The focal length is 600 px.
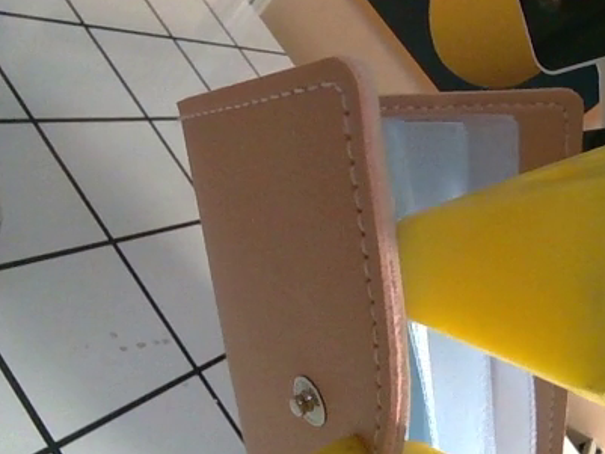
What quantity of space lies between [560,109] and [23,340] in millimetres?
289

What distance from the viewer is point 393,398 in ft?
0.246

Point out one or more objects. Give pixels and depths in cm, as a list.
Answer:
- card holder (293, 255): 9.4 cm

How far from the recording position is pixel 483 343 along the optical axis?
3.36 inches

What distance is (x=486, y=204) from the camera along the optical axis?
83 mm

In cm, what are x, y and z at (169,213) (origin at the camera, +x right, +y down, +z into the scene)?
(-9.6, -0.9, 44.8)

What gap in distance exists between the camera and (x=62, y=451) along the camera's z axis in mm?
295

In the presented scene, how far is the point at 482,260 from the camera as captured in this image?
0.084m

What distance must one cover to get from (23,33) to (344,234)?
0.460 meters

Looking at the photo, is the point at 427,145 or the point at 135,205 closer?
the point at 427,145

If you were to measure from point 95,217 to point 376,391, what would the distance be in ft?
1.166

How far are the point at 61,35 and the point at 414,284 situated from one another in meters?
0.478

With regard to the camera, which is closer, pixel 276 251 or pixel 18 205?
pixel 276 251

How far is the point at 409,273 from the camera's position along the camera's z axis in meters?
0.091

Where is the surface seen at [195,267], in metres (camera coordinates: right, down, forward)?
(-0.074, 0.029, 0.429)

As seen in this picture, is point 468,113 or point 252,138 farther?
point 468,113

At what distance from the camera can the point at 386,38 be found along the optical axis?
750mm

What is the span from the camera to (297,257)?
0.305ft
